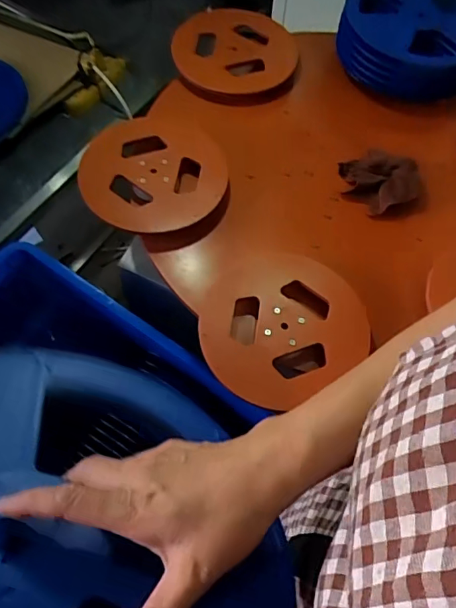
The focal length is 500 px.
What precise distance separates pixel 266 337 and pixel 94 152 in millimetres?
445

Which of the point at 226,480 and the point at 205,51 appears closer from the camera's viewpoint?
the point at 226,480

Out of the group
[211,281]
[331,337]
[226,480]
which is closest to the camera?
[226,480]

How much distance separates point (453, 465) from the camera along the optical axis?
0.607ft

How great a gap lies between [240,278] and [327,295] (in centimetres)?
16.1

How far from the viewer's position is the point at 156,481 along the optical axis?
0.936 ft

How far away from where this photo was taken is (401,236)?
0.91m

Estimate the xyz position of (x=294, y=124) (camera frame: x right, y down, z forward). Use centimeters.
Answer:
(13.1, -35.2, 98.6)

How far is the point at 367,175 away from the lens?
0.95 meters

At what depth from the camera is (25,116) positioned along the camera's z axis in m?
0.95

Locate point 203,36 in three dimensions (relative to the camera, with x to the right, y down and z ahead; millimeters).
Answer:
(-51, -551, 1040)

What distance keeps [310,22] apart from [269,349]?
1.55 meters

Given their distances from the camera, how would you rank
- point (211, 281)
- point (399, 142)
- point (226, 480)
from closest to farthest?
point (226, 480)
point (211, 281)
point (399, 142)

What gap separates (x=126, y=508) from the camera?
27.5 centimetres

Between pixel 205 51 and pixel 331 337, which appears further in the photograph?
pixel 205 51

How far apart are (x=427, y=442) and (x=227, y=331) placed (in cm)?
60.7

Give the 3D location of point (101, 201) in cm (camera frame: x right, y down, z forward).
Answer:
(-21.2, -17.2, 84.8)

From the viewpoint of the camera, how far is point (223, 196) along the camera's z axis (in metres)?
0.92

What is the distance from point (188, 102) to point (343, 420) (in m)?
0.84

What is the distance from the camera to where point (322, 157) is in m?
0.96

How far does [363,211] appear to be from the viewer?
93.2 cm

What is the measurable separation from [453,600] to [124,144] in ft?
2.94

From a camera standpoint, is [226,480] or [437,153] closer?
[226,480]
